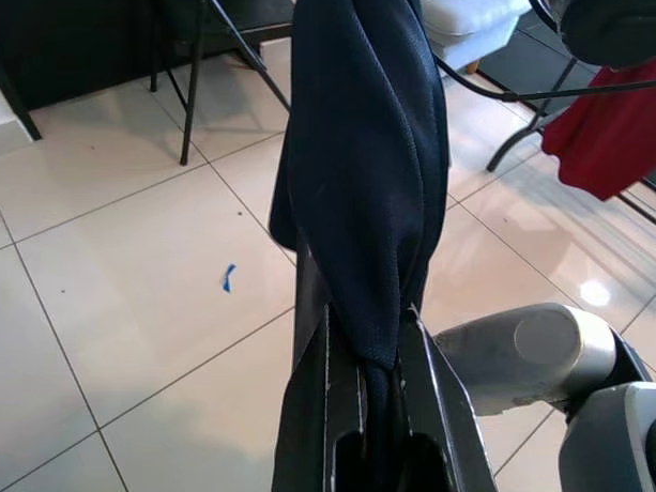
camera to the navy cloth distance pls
The picture puts the navy cloth at a depth of 9.0 centimeters.
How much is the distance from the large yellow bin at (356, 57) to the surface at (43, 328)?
I don't see the large yellow bin anywhere in the frame.
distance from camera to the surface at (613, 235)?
The camera's distance to the surface at (613, 235) comes out to 128.9 centimeters.
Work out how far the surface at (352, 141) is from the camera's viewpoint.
The surface at (352, 141) sits 9.2 centimeters from the camera.
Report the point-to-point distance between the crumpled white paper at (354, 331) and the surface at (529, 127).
I can't find the crumpled white paper in this picture.
